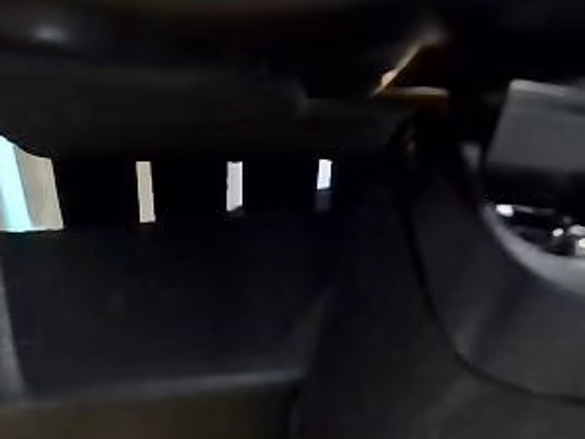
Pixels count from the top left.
<question>Range to point (286,144)?
a: 2.8 centimeters b: 8.0 centimeters c: 1.7 centimeters d: 4.7 centimeters</question>
<answer>b</answer>
<question>Guess how far point (520,400) is from the lens.
a: 3.7 centimeters b: 6.1 centimeters</question>
<answer>b</answer>
<question>Find the depth of point (454,262).
a: 9.4 centimeters b: 5.8 centimeters</question>
<answer>b</answer>
